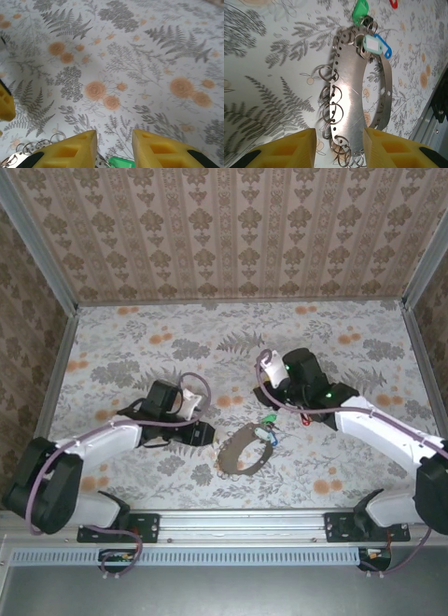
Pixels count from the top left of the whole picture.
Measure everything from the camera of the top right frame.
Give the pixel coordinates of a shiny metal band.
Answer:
(351, 94)

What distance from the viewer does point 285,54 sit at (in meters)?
0.133

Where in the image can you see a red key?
[393, 3]

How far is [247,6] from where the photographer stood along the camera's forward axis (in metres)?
0.116

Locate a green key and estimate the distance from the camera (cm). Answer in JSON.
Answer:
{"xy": [360, 12], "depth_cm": 19.7}

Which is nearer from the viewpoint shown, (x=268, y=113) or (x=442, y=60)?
(x=268, y=113)

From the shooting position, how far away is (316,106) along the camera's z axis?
0.151 m

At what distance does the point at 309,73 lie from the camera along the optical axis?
14.8 centimetres

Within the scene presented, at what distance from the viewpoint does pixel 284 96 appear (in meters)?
0.131

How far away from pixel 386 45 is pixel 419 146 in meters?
0.186

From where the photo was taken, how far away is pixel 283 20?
134mm

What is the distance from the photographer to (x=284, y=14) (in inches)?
5.32

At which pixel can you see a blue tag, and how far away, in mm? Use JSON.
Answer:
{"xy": [387, 53], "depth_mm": 222}

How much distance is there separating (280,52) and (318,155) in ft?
0.378

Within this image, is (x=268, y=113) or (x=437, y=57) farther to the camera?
(x=437, y=57)

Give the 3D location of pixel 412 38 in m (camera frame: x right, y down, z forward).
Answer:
(0.168, -0.103, 0.301)

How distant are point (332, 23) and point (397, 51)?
5.93 inches

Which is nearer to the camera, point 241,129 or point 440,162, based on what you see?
point 440,162

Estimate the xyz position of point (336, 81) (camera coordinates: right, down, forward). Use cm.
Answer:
(-0.1, -0.3, 16.3)

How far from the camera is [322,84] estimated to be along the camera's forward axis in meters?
0.157

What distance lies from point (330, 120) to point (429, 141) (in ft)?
0.991
